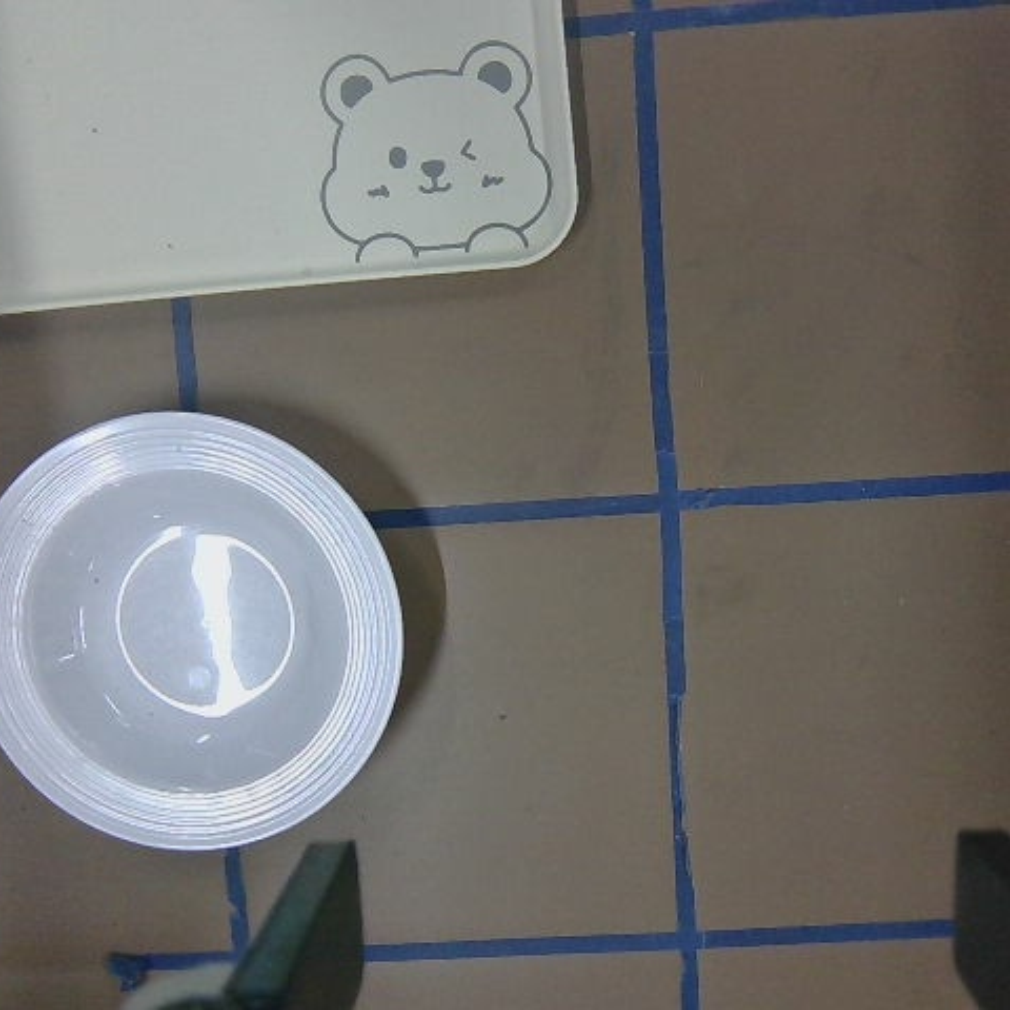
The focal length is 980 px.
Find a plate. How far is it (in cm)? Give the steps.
Location: (184, 611)
Endpoints: (183, 415), (183, 849)
Span in pixels = 849 - 415 = 434 px
Real span ≈ 22.4 cm
Depth = focal length × real span / span in pixels = 980 × 22.4 / 434 = 50.6 cm
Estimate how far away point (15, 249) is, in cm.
50.0
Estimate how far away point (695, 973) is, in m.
0.540
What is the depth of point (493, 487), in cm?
51.0
